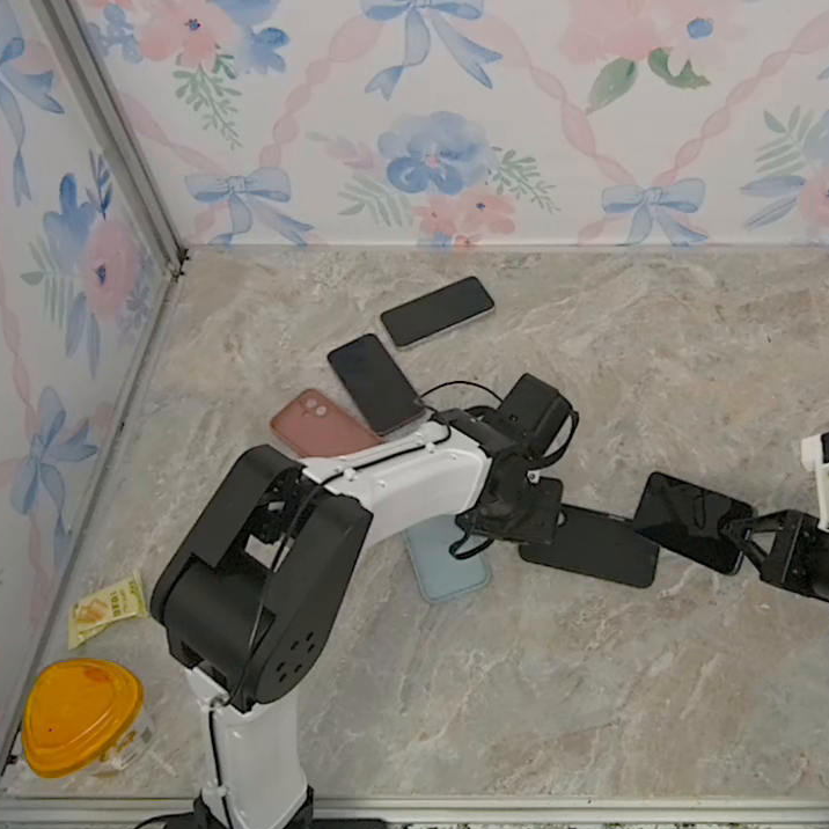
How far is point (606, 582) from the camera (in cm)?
93.0
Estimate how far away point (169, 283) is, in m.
1.259
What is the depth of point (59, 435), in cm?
99.2
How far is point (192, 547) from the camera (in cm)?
51.9
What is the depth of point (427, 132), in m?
1.119
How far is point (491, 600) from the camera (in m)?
0.915
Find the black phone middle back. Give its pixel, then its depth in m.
(383, 394), 1.086 m
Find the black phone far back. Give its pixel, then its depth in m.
(420, 318), 1.150 m
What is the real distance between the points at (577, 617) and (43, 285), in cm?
69.1
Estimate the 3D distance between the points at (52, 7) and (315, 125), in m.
0.307
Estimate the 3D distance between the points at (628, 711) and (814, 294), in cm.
62.3
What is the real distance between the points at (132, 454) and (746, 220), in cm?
86.7
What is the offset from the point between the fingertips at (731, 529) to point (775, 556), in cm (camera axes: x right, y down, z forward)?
1.6, 0.2, -9.3
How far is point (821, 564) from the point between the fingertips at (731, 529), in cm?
11.8
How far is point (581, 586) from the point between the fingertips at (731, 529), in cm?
18.9
